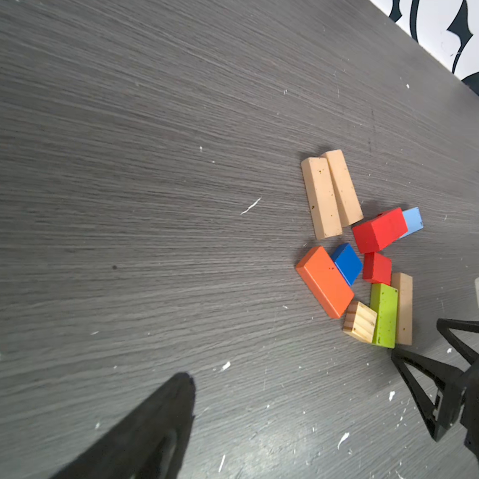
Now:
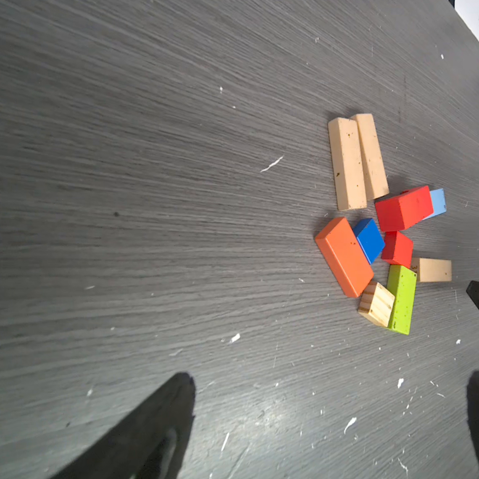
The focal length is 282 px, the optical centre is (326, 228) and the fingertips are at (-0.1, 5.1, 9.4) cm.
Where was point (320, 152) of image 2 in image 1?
[295, 189]
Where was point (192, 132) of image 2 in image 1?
[177, 189]
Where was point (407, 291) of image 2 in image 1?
[389, 307]
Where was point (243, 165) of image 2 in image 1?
[225, 210]
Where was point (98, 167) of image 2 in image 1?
[98, 229]
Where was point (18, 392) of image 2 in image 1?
[37, 429]
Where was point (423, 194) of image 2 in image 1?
[396, 215]
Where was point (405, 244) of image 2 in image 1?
[383, 263]
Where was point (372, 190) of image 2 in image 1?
[347, 217]
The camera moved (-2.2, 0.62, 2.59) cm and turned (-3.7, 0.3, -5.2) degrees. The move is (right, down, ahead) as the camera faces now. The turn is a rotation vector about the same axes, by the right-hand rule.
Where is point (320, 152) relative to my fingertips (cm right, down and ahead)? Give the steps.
In image 1: (295, 189)
Lens distortion: small
Corrected for the turn = (295, 189) rotated by (3.7, -0.3, 5.2) degrees = (298, 167)
Shift in x = 298 - 320 = -22 px
Pixels from centre = 298 - 326 = -28 px
Depth = (focal length × move right - pixels from centre × move ahead) / shift = (282 × (-2.2) - (-28) × 2.59) / (-22) = (-620.4 - (-72.52)) / (-22) = -547.88 / (-22) = 24.9 cm
Right of the camera ≈ -0.5 cm
Down from the camera ≈ -6.3 cm
Offset = (right, down, depth) - fingertips = (-0.5, -6.3, 24.9) - (-0.1, 5.1, 9.4) = (-0.4, -11.4, 15.5) cm
Is that point where the fingertips would close? no
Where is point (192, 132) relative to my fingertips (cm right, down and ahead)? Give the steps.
In image 1: (177, 189)
Lens distortion: small, but non-square pixels can throw off triangulation
Depth ≈ 17.5 cm
Right of the camera ≈ -8.4 cm
Down from the camera ≈ -5.6 cm
Offset = (right, down, depth) - fingertips = (-8.4, -5.6, 17.5) - (-0.1, 5.1, 9.4) = (-8.3, -10.7, 8.1) cm
Is that point where the fingertips would close? no
